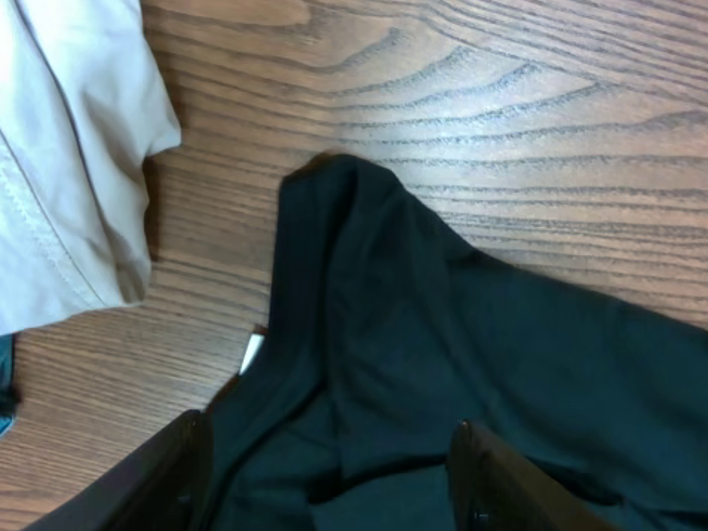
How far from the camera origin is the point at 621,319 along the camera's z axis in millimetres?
245

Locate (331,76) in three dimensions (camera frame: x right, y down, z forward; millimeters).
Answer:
(-10, -84, 213)

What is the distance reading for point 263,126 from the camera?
218 mm

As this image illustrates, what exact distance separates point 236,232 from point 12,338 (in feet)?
0.435

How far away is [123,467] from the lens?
2.64 inches

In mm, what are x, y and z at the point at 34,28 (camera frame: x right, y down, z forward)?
(-107, -79, 156)

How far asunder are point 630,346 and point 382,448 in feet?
0.450

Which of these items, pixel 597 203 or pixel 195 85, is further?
pixel 597 203

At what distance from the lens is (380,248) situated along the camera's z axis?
23.2cm

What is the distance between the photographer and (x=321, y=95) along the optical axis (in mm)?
215

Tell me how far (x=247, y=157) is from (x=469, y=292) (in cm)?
12.4

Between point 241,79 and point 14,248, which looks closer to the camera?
point 14,248

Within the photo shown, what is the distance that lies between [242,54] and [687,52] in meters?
0.196

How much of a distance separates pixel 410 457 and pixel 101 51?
0.235 meters

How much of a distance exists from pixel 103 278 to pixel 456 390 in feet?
0.580

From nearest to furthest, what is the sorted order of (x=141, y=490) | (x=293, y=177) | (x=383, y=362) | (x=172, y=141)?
(x=141, y=490), (x=172, y=141), (x=293, y=177), (x=383, y=362)

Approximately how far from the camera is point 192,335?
0.245 metres

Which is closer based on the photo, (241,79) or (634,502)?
(241,79)

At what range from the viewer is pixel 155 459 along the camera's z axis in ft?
0.229

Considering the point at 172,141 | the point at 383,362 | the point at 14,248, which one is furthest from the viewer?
the point at 383,362

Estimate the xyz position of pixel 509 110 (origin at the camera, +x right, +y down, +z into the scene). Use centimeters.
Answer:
(7.0, -7.0, 22.0)

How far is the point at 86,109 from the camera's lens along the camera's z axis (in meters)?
0.170

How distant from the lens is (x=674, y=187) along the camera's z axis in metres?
0.233
